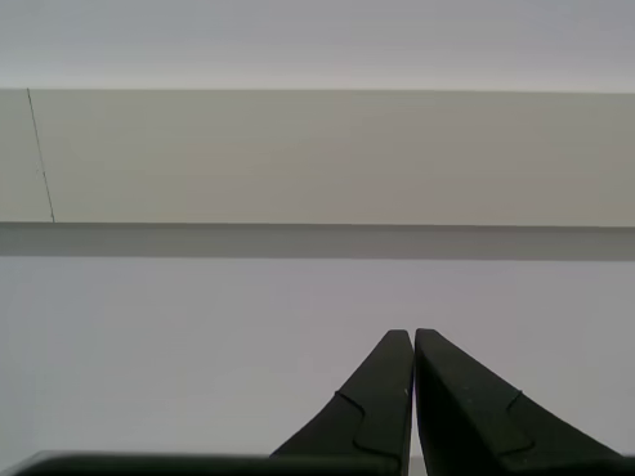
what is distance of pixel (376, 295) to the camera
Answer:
Maybe 18.5 inches.
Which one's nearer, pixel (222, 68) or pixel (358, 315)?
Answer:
Going with pixel (222, 68).
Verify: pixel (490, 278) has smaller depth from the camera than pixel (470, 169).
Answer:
no
